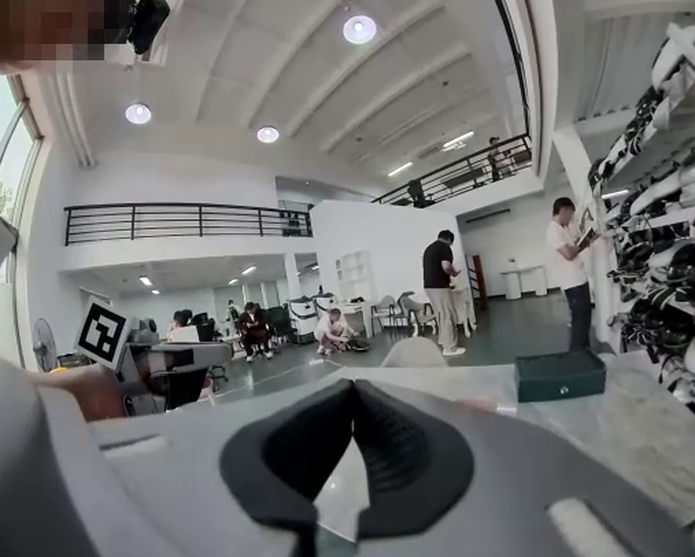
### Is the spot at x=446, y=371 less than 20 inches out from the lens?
no

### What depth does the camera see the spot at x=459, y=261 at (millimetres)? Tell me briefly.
The distance from the camera to the spot at x=459, y=261 is 3430 millimetres.

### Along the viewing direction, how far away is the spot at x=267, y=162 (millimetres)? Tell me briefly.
Measured from the camera, the spot at x=267, y=162 is 5758 millimetres away.

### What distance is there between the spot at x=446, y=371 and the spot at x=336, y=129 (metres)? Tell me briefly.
Between the spot at x=446, y=371 and the spot at x=336, y=129, the distance is 7.786 metres.

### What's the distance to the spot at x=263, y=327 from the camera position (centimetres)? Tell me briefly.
Looking through the camera, the spot at x=263, y=327 is about 414.5 centimetres away.

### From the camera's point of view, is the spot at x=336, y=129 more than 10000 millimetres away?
no

